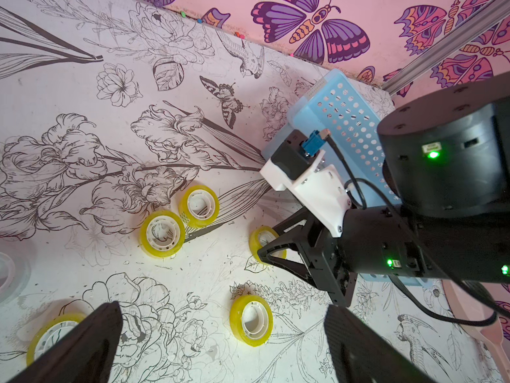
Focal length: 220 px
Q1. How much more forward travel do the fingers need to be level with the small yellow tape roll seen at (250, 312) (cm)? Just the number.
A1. 11.0

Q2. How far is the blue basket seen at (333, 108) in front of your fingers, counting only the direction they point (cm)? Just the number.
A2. 35.4

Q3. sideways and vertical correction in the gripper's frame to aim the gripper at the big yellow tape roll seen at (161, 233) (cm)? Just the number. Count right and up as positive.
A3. [-7.2, -6.5]

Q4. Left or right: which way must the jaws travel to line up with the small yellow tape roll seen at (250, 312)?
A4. right

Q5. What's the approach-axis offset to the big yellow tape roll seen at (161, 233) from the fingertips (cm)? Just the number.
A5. 14.3

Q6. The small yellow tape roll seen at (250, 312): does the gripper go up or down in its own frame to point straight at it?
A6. down

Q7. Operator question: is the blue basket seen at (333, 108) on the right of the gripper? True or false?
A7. True

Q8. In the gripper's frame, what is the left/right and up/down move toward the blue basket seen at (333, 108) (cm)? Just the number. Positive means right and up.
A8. [19.7, 3.6]

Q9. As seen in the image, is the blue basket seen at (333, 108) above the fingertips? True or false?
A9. True

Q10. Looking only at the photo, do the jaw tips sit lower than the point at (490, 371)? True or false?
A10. False

